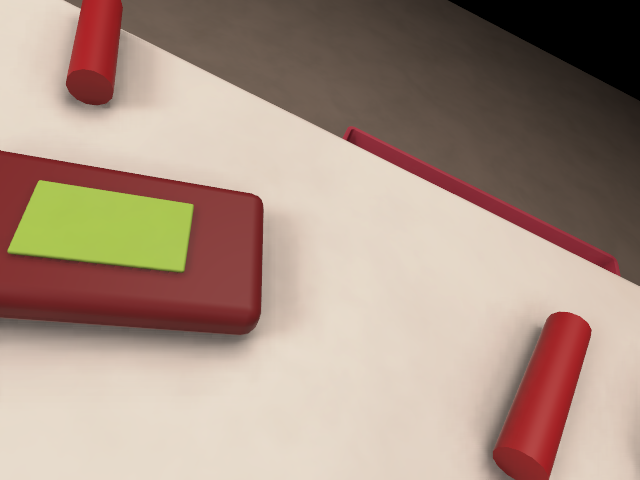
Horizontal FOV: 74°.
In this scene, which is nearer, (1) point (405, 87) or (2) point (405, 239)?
(2) point (405, 239)

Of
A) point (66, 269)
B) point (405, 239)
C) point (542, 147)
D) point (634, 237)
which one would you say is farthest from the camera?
point (542, 147)

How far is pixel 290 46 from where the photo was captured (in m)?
1.893

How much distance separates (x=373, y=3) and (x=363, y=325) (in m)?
2.596

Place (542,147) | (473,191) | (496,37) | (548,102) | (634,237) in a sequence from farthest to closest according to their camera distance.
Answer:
(496,37), (548,102), (542,147), (634,237), (473,191)

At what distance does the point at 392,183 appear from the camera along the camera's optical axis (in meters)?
0.392

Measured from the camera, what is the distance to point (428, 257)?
0.352m

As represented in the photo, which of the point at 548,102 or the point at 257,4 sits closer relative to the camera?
the point at 257,4

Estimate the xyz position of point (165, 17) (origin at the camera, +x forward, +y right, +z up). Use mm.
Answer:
(1715, -626, 901)

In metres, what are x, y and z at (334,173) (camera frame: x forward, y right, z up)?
(0.375, 0.013, 0.059)

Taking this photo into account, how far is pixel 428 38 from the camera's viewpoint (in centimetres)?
241.3

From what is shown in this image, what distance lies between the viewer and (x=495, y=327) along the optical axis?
0.332 meters

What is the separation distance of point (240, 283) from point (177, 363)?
5.7 centimetres

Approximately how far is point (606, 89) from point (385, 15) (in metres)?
1.652

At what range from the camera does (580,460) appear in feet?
0.946

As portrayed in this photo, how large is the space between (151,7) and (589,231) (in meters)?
2.055

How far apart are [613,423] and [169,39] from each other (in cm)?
179.9

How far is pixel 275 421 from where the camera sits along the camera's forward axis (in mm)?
240

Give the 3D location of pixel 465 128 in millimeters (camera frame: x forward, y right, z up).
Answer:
(1973, 678, 520)

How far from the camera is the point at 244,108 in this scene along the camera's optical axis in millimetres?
386

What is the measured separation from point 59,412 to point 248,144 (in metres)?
0.235

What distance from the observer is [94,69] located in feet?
1.011

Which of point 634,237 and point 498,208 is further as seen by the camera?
point 634,237
